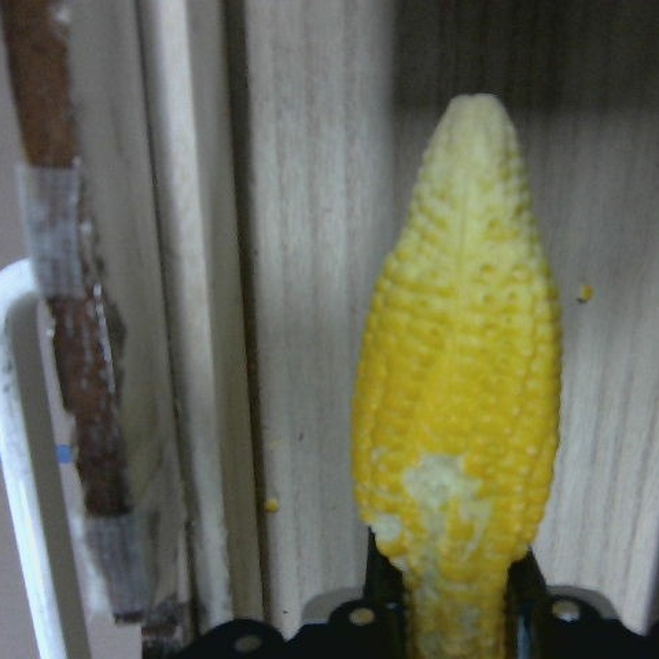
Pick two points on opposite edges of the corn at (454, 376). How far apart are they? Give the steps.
Physical size ≈ 4.1 cm
Opposite edges: (359, 376), (559, 376)
Apparent size = 559 - 359 = 200 px
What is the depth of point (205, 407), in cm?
14.7
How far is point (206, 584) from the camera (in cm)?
15.9
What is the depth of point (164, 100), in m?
0.128
